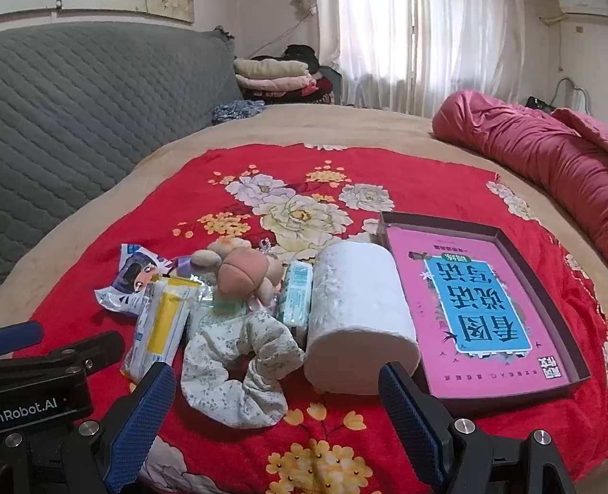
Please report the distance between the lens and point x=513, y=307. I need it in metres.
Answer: 0.313 metres
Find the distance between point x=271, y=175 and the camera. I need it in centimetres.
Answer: 65.2 centimetres
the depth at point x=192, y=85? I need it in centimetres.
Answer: 118.9 centimetres
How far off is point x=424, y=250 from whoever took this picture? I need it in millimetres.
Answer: 404 millimetres
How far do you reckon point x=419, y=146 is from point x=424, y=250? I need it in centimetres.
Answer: 70.9 centimetres
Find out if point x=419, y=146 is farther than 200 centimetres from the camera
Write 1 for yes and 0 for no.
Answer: 0
